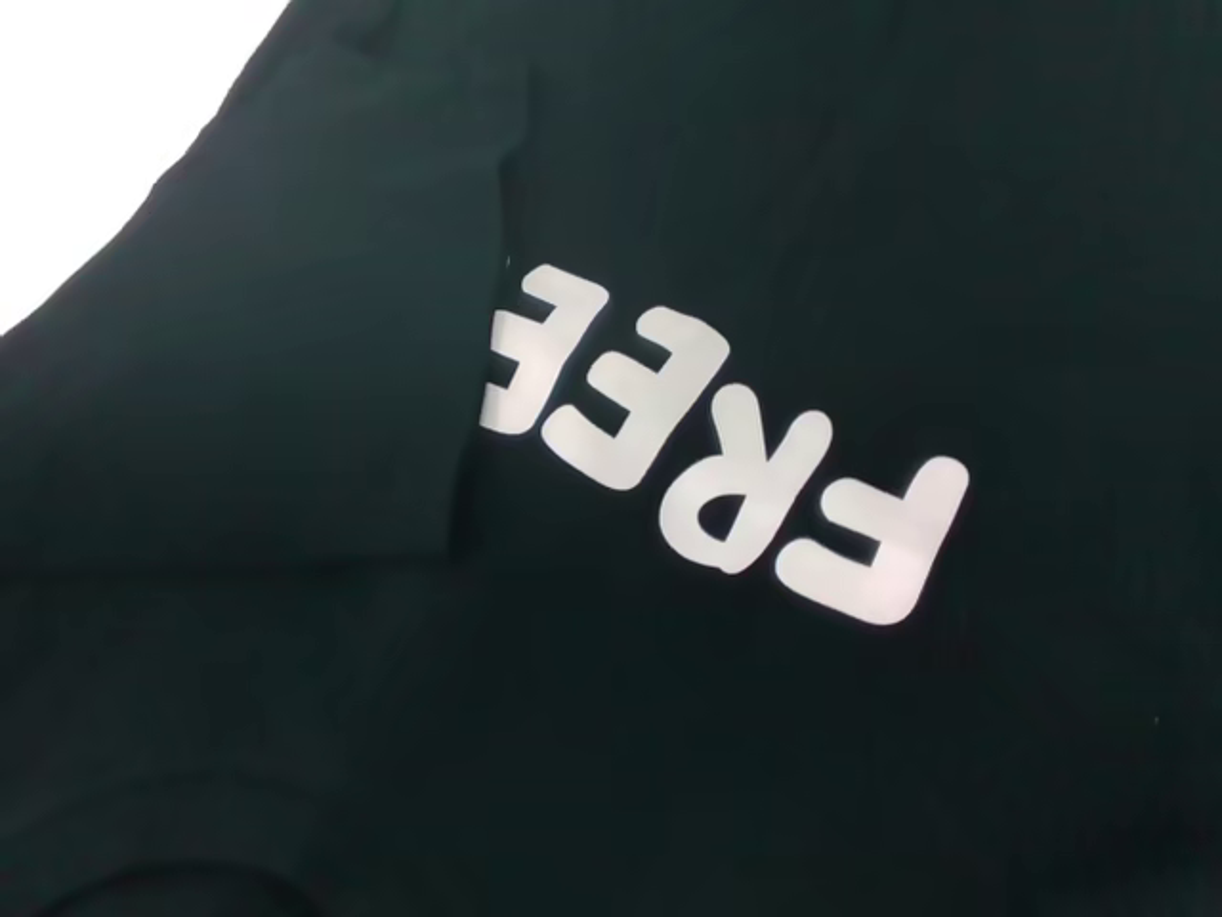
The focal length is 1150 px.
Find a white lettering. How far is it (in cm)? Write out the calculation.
Position in the image: (726, 461)
Opposite edges: (701, 459), (792, 504)
Size in the image = sqrt((792 - 701)**2 + (504 - 459)**2) = 102 px
Actual size ~ 2.7 cm
Depth = focal length * actual size / size in the image = 1150 * 2.7 / 102 = 30.4 cm
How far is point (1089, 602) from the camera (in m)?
0.261
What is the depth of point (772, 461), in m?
0.299
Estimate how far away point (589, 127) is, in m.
0.369
